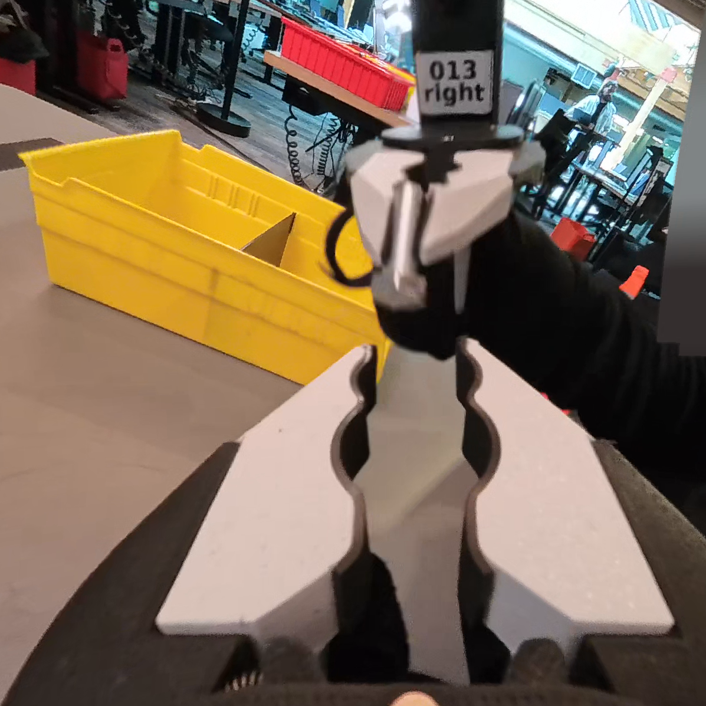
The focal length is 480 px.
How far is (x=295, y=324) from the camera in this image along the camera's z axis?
1.312 ft

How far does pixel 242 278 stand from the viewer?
0.389 meters

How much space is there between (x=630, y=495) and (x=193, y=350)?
1.318 feet

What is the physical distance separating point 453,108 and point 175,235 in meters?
0.222

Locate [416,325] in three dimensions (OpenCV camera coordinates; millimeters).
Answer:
(35, -14, 250)

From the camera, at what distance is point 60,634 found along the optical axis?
64 millimetres

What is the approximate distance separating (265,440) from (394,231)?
3.43 inches

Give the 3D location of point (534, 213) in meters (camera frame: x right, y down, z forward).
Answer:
(1.239, -0.934, 3.154)

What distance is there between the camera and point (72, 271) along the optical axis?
428 mm

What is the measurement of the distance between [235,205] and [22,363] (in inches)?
11.37

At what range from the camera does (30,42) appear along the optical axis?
2387 millimetres

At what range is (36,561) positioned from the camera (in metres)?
0.255

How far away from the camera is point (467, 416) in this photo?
3.98 inches

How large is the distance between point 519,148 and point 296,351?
0.248 metres

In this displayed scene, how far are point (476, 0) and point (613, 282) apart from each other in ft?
0.680

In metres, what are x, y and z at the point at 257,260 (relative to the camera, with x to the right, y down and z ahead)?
(-0.067, -0.066, 0.375)

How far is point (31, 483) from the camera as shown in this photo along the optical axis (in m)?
0.289

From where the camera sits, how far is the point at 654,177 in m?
2.809
